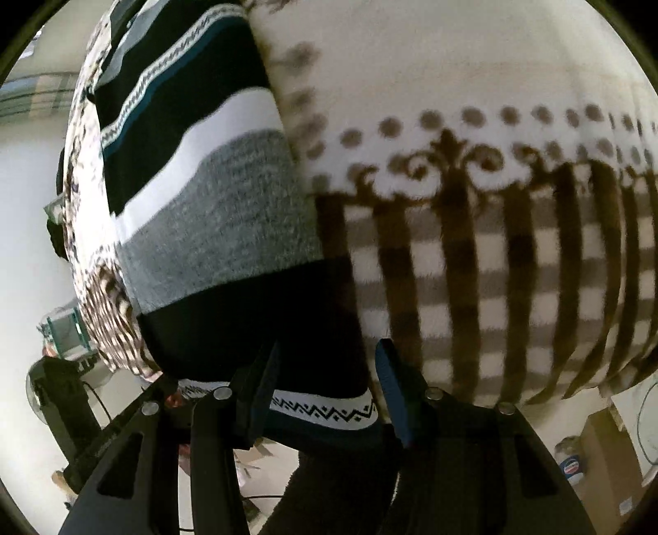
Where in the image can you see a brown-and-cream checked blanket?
(473, 267)

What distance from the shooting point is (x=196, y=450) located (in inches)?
1.85

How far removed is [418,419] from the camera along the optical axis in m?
0.07

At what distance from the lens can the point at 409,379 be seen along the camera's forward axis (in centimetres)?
8.6

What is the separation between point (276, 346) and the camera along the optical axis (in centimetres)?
11.5
